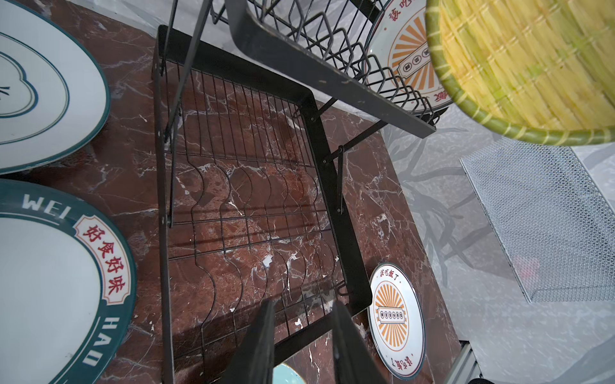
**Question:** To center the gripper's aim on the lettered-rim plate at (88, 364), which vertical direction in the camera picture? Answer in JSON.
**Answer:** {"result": "down"}

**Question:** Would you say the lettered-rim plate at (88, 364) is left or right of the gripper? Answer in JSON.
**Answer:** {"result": "left"}

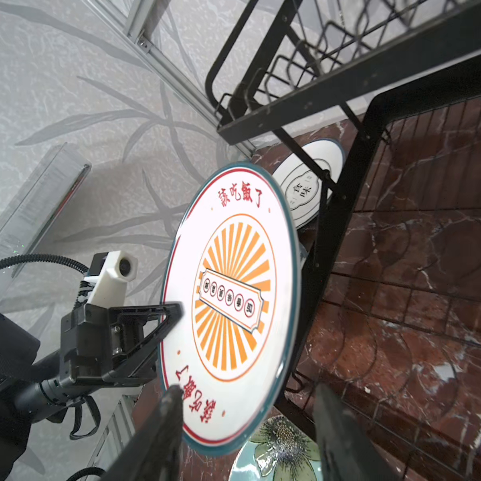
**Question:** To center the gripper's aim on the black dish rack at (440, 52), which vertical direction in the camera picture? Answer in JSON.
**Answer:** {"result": "up"}

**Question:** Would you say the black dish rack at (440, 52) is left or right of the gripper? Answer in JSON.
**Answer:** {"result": "right"}

